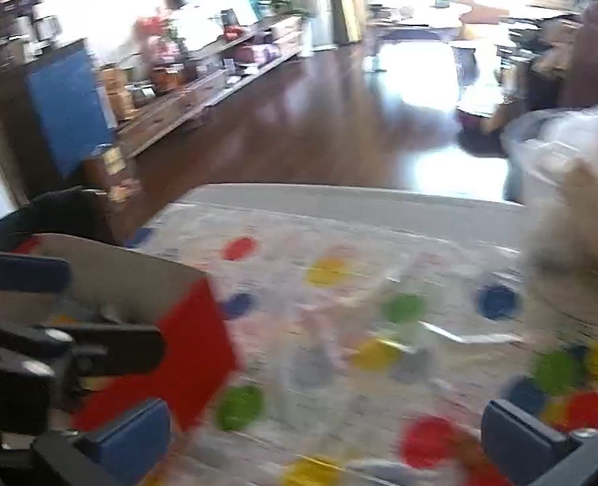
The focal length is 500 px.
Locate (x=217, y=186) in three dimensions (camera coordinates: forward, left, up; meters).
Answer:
(0.788, 0.131, 0.091)

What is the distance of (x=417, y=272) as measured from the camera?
53.0 cm

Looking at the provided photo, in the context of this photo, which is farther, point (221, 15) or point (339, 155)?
point (221, 15)

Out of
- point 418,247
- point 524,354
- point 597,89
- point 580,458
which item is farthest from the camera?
point 597,89

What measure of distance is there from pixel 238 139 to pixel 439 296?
2735mm

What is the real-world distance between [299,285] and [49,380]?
17.15 inches

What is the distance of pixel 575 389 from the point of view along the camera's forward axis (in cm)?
36.3

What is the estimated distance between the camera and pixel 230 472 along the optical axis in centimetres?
36.2

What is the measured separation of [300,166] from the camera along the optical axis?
260.1 cm

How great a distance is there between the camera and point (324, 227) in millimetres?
636

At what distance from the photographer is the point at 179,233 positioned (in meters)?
0.688

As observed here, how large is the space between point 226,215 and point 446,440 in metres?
0.456

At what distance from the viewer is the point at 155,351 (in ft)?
0.569

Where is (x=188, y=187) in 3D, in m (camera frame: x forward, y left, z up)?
(2.614, 0.590, 0.299)

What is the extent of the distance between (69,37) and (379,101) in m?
2.041

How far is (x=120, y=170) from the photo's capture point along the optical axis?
2427mm

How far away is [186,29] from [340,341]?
3.422m

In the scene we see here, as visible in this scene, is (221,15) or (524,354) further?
(221,15)

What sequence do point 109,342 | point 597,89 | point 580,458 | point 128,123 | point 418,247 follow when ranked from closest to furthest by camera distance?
point 580,458 → point 109,342 → point 418,247 → point 597,89 → point 128,123

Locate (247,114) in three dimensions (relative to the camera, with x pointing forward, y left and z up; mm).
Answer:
(3465, 372, 918)

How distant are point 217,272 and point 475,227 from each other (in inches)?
12.50

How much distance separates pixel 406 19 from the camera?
3298mm
